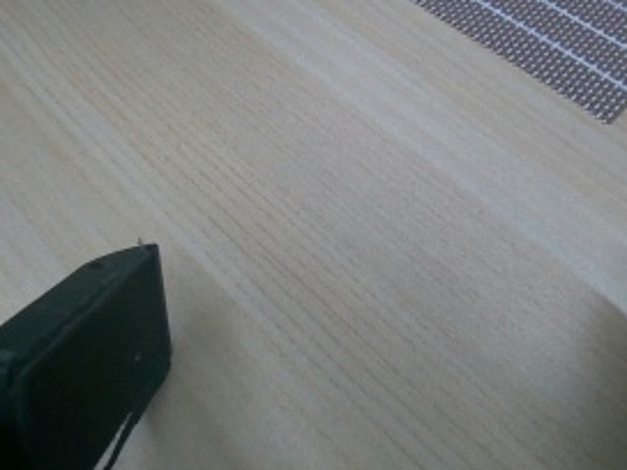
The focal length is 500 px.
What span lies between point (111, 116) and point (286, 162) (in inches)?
1.88

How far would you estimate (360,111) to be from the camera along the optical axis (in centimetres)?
12.5

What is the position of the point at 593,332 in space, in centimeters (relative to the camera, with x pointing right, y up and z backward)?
(5.7, -2.0, -9.6)

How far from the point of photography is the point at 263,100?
12.9 centimetres

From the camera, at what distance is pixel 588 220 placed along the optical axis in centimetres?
10.6

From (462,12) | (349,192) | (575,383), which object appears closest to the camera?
(575,383)

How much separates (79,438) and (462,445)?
6.3 centimetres

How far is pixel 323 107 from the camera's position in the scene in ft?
0.415

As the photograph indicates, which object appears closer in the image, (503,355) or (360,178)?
(503,355)

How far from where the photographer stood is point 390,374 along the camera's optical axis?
97 millimetres

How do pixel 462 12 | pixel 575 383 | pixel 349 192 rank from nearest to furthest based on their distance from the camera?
pixel 575 383 < pixel 349 192 < pixel 462 12

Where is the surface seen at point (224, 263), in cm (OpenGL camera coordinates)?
(-1.9, -0.6, -11.1)

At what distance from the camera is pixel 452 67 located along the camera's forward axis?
0.128m

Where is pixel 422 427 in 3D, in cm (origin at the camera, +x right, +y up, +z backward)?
(2.1, -3.6, -9.3)

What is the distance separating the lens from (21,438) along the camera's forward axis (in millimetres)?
56

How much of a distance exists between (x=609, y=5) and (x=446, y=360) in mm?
112

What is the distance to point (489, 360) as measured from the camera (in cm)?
9.6

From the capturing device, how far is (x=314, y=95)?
5.05 inches

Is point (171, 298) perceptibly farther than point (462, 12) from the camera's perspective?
No

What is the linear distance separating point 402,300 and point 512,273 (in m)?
0.025

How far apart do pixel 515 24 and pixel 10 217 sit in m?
0.137

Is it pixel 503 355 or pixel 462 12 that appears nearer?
pixel 503 355

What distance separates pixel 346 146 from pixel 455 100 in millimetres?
31
